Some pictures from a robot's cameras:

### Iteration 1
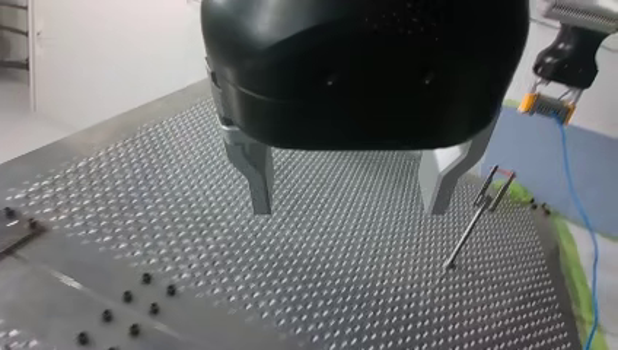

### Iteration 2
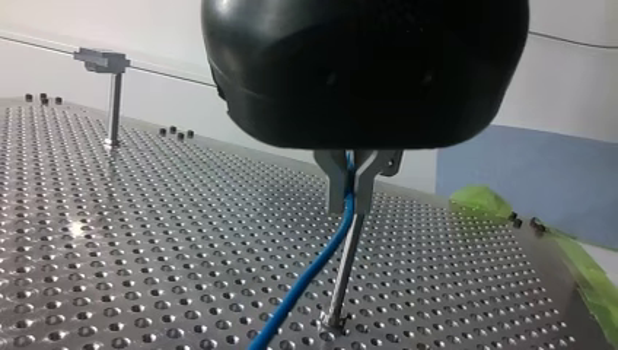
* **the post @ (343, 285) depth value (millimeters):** 281
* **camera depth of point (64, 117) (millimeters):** 644
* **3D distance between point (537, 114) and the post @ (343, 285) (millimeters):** 1120
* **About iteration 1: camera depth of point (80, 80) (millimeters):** 1760
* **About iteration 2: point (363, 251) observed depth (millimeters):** 404
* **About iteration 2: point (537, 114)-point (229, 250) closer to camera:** point (229, 250)
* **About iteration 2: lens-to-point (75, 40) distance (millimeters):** 1386
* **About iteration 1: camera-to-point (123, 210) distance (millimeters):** 549
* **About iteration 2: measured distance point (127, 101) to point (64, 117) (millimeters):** 622
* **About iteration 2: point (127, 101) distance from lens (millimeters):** 1231
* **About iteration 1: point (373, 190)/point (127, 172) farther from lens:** point (373, 190)
